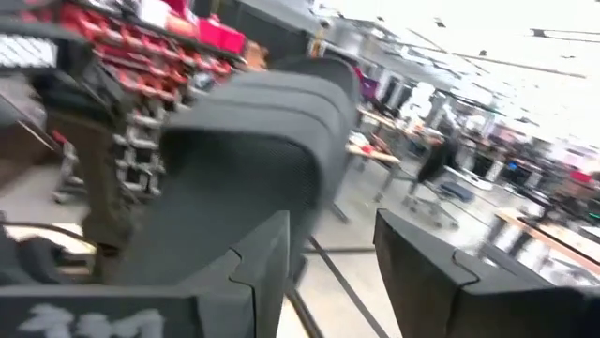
extra camera distance pixel (46, 169) compared to pixel (84, 159) ... 1.8 m
depth reading for pixel (482, 130) ... 5.0 m
camera range to pixel (62, 16) ... 1.8 m
point-to-point distance pixel (194, 37)–pixel (76, 187) ... 1.2 m
pixel (145, 35) z distance from camera ... 1.8 m
est. distance pixel (62, 16) to pixel (482, 130) ... 5.4 m
measured distance pixel (84, 159) to pixel (46, 169) ... 2.4 m
pixel (194, 37) depth estimate ... 1.9 m
